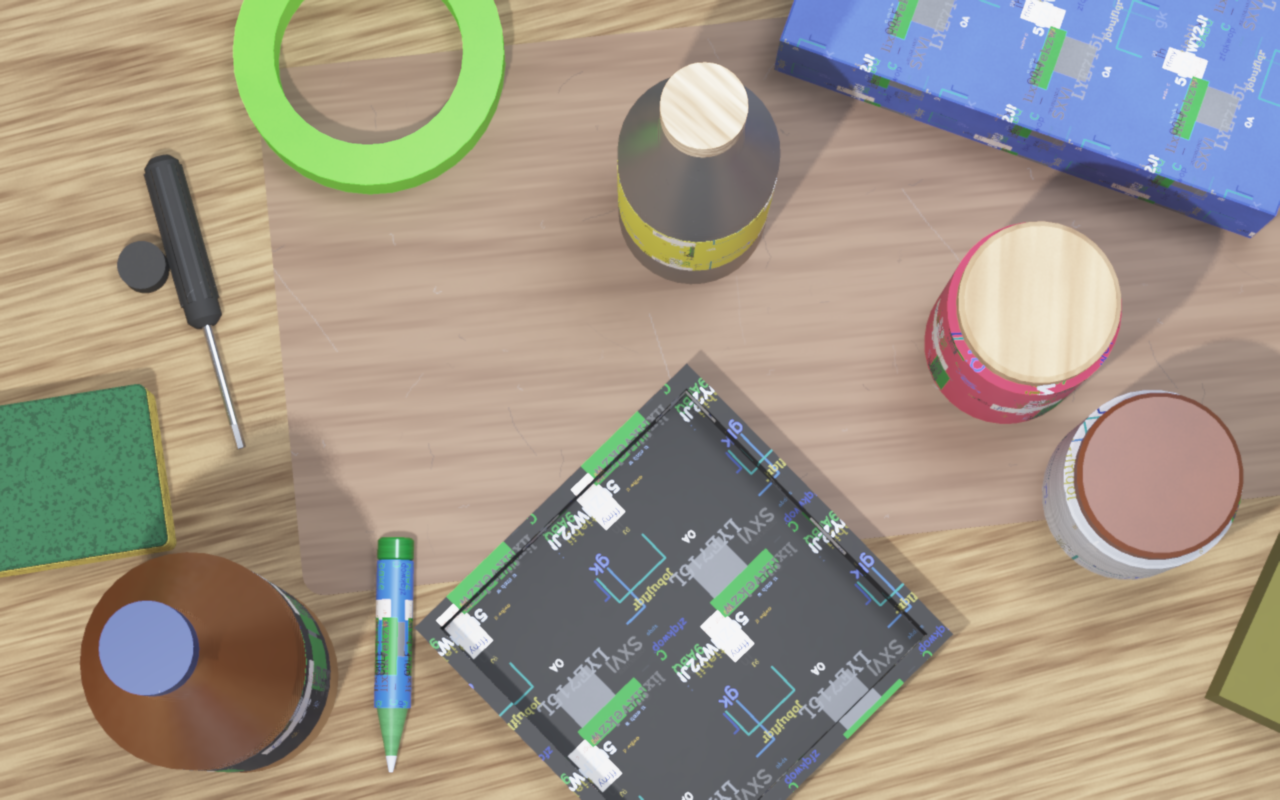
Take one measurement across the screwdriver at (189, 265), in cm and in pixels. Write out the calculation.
Real size ~ 12.2 cm
Endpoints: (159, 156), (241, 448)
Size in pixels = sqrt((241 - 159)**2 + (448 - 156)**2) = 303 px
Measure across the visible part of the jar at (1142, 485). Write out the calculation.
Real size ~ 6.8 cm
Endpoints: (1087, 417), (1199, 555)
Size in pixels = sqrt((1199 - 1087)**2 + (555 - 417)**2) = 178 px
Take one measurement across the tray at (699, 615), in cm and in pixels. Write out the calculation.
Real size ~ 14.9 cm
Endpoints: (548, 764), (819, 498)
Size in pixels = sqrt((819 - 548)**2 + (764 - 498)**2) = 380 px
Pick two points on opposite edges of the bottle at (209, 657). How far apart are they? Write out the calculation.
Real size ~ 7.4 cm
Endpoints: (202, 770), (216, 556)
Size in pixels = sqrt((216 - 202)**2 + (770 - 556)**2) = 214 px
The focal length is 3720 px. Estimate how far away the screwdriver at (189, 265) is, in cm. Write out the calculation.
Depth = focal length * real size / size in pixels = 3720 * 12.2 / 303 = 149.8 cm
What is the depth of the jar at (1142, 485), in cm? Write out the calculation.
Depth = focal length * real size / size in pixels = 3720 * 6.8 / 178 = 142.1 cm
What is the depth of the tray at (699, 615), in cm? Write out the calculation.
Depth = focal length * real size / size in pixels = 3720 * 14.9 / 380 = 145.9 cm
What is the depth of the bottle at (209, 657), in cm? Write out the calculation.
Depth = focal length * real size / size in pixels = 3720 * 7.4 / 214 = 128.6 cm
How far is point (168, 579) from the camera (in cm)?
127.8
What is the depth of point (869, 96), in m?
1.495
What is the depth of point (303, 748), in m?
1.471
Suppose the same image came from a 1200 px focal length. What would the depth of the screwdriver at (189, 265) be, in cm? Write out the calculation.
Depth = focal length * real size / size in pixels = 1200 * 12.2 / 303 = 48.3 cm
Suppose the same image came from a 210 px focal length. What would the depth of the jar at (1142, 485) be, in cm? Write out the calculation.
Depth = focal length * real size / size in pixels = 210 * 6.8 / 178 = 8.0 cm
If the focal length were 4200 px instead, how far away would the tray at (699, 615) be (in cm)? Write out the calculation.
Depth = focal length * real size / size in pixels = 4200 * 14.9 / 380 = 164.7 cm
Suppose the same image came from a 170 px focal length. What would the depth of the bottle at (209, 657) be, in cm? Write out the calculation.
Depth = focal length * real size / size in pixels = 170 * 7.4 / 214 = 5.9 cm
